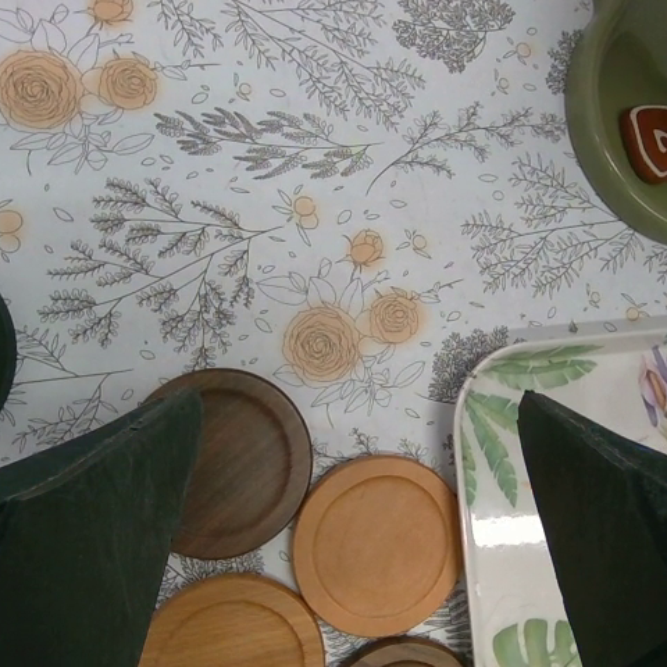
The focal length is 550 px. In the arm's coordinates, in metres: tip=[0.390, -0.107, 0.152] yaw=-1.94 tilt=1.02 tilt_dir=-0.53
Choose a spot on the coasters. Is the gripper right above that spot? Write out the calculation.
Coasters: pixel (375, 542)
Spot straight below the gripper: (300, 404)
Offset right in the image ~ 0.038 m
Offset up in the image ~ -0.068 m
Image right, in the arm's axes = (cos(yaw), sin(yaw)) = (cos(-1.94), sin(-1.94)) = (-0.361, -0.933)
Image up, in the arm's axes = (-sin(yaw), cos(yaw)) = (0.933, -0.361)
Move = offset right * image right + offset up * image up = 0.038 * (-0.361, -0.933) + (-0.068) * (0.933, -0.361) = (-0.077, -0.011) m
New position = tip + move = (0.390, -0.107) + (-0.077, -0.011) = (0.313, -0.118) m
Length of the move = sqrt((-0.077)**2 + (-0.011)**2) = 0.078 m
Lined up (within 0.02 m)? 0.078 >= 0.02, so no
